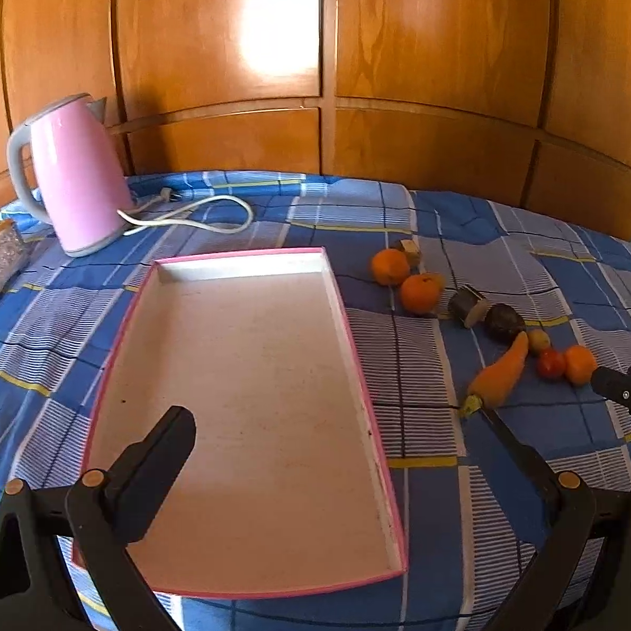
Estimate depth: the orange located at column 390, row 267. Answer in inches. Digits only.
12.7
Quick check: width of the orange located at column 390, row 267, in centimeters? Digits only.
4.0
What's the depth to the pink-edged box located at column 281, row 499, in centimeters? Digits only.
17.4
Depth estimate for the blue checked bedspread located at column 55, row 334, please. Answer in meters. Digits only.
0.264
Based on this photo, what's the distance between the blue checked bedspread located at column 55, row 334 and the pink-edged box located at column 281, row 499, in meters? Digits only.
0.303
